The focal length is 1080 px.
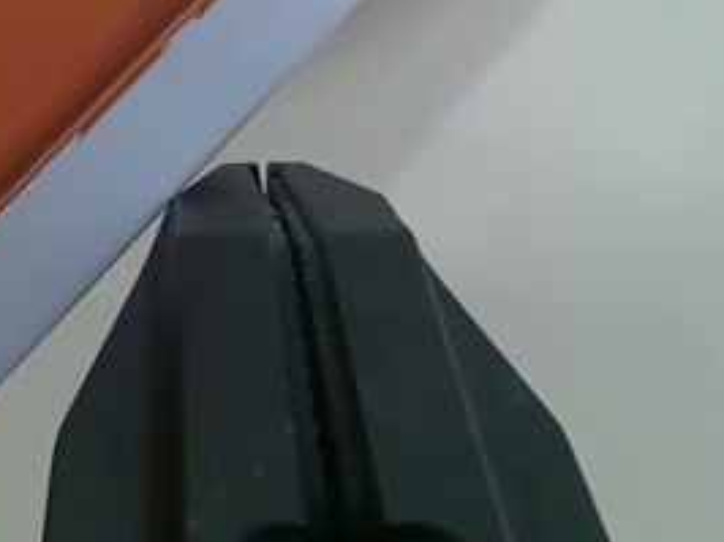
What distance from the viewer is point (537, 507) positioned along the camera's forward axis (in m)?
0.066

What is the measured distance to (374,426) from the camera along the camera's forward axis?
0.217ft

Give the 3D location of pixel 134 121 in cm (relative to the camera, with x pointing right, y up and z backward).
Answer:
(-2.0, 1.3, -9.1)

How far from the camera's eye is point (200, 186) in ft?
0.294

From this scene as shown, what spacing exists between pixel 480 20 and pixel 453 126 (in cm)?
1.5

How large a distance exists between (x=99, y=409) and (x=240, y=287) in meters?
0.013

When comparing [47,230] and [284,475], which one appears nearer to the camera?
[284,475]

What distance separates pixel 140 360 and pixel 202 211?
0.017m

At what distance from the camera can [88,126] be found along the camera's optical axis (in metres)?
0.090

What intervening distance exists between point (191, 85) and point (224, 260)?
0.073 feet

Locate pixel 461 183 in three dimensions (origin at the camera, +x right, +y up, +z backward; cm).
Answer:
(1.2, 1.1, -14.1)

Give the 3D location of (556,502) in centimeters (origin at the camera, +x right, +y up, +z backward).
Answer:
(1.1, -1.3, -6.7)

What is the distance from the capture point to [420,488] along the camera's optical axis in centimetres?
6.4

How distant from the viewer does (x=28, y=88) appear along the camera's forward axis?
0.091m

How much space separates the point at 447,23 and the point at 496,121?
1.4 centimetres

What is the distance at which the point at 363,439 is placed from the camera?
66mm

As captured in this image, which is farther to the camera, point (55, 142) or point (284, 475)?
point (55, 142)

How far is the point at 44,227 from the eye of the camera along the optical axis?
0.090 metres

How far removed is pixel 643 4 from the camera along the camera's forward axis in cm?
14.9

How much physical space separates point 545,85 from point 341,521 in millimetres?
93
